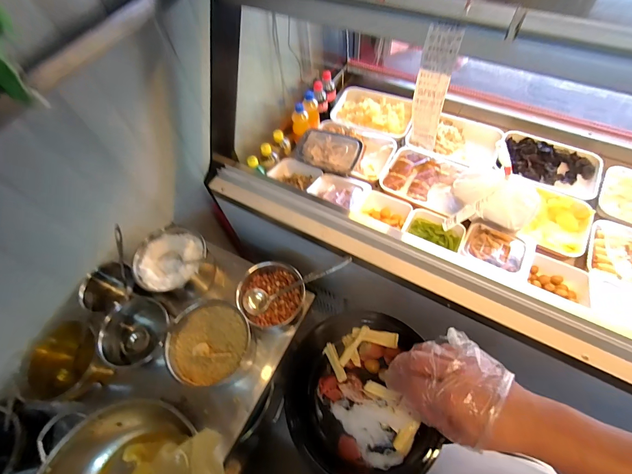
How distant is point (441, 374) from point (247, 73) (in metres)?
1.130

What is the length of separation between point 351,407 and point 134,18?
84.9 cm

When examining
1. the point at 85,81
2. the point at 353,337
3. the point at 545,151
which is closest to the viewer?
the point at 353,337

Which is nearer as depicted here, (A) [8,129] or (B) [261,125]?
(A) [8,129]

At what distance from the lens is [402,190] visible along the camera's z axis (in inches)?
40.86

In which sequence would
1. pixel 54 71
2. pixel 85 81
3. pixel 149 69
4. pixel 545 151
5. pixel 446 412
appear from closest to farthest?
pixel 446 412, pixel 54 71, pixel 85 81, pixel 149 69, pixel 545 151

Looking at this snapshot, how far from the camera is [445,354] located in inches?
14.14

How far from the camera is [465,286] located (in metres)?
0.708

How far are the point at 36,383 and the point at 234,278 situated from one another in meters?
0.497

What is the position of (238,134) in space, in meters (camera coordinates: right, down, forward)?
(-0.298, -0.391, 1.190)

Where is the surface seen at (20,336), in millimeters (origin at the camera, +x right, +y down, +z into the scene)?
(-763, 257, 804)

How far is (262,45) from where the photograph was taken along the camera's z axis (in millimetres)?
1084

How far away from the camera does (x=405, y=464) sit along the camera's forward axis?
423mm

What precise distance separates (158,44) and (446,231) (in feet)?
2.870

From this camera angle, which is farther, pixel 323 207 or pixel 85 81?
pixel 323 207

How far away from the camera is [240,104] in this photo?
1.146m

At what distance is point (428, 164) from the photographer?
1.069 m

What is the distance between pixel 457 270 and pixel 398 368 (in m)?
0.390

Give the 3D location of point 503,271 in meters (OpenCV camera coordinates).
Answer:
(0.463, 0.085, 0.769)

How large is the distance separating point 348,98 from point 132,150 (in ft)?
2.852

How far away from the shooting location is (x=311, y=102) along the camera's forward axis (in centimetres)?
112.5

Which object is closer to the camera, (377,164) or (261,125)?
(377,164)

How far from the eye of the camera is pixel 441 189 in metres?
1.034
